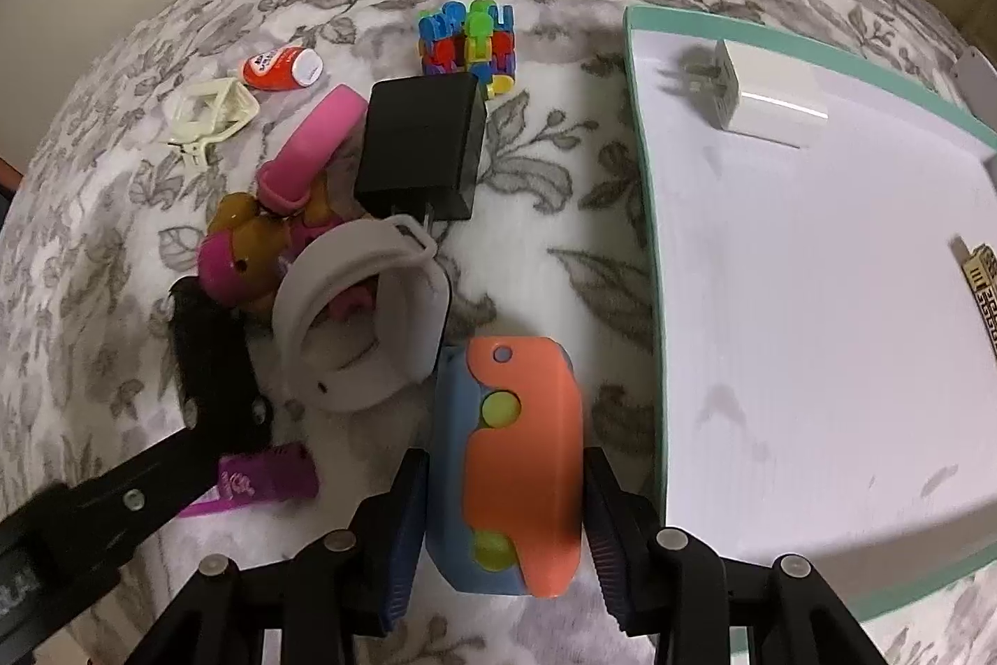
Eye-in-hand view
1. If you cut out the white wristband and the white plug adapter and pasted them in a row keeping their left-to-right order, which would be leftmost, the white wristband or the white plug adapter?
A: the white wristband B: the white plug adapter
A
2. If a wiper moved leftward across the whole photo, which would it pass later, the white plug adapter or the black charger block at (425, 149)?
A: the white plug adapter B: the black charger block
B
